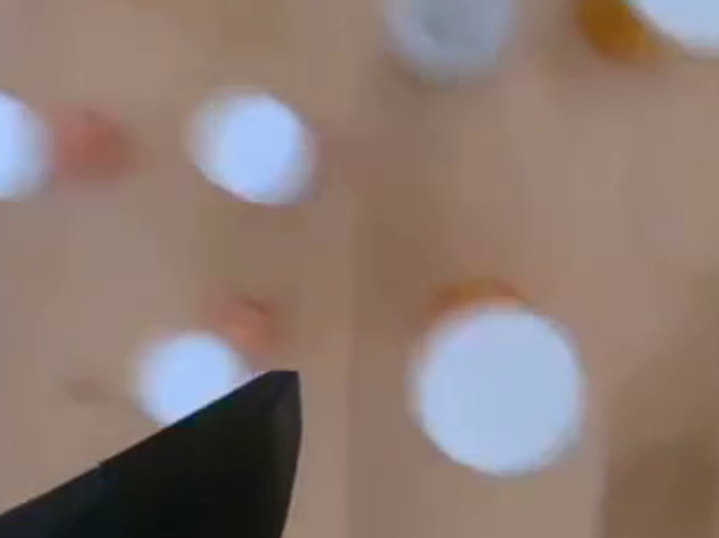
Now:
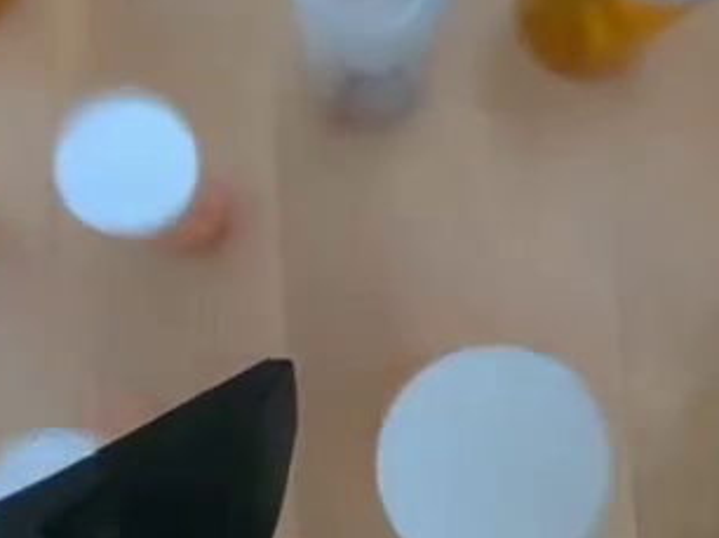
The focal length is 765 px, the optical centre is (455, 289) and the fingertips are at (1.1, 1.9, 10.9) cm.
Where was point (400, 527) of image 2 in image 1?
[427, 426]
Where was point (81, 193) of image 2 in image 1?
[207, 162]
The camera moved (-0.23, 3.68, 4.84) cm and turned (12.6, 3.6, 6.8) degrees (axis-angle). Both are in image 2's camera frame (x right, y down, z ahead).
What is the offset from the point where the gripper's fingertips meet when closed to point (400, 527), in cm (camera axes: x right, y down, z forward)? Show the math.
In image 1: (427, 426)
Lens distortion: small
Corrected for the turn = (427, 426) rotated by (-12.6, -3.6, -6.8) degrees = (403, 616)
Parallax in y = 616 − 527 = 89 px
Pixels from centre = 616 − 289 = 327 px
Depth = (focal length × move down − pixels from centre × move ahead) ÷ parallax = (765 × 3.68 − 327 × 4.84) ÷ 89 = (2815.2 − 1582.68) ÷ 89 = 1232.52 ÷ 89 = 13.8 cm
Right of the camera = (x − centre x) × depth ÷ focal length = (400 − 455) × 13.8 ÷ 765 = -1.0 cm
Down from the camera = (y − centre y) × depth ÷ focal length = (527 − 289) × 13.8 ÷ 765 = 4.3 cm
Offset = (right, down, depth) − fingertips = (-1.0, 4.3, 13.8) − (1.1, 1.9, 10.9) = (-2.1, 2.4, 2.9) cm
Between the fingers? no
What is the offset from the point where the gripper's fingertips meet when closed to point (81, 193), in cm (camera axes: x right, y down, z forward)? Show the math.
In image 1: (207, 162)
Lens distortion: small
Corrected for the turn = (207, 162) rotated by (-12.6, -3.6, -6.8) degrees = (151, 364)
Parallax in y = 364 − 193 = 171 px
Pixels from centre = 364 − 289 = 75 px
Depth = (focal length × move down − pixels from centre × move ahead) ÷ parallax = (765 × 3.68 − 75 × 4.84) ÷ 171 = (2815.2 − 363) ÷ 171 = 2452.2 ÷ 171 = 14.3 cm
Right of the camera = (x − centre x) × depth ÷ focal length = (81 − 455) × 14.3 ÷ 765 = -7.0 cm
Down from the camera = (y − centre y) × depth ÷ focal length = (193 − 289) × 14.3 ÷ 765 = -1.8 cm
Offset = (right, down, depth) − fingertips = (-7.0, -1.8, 14.3) − (1.1, 1.9, 10.9) = (-8.1, -3.7, 3.4) cm
Between the fingers? no
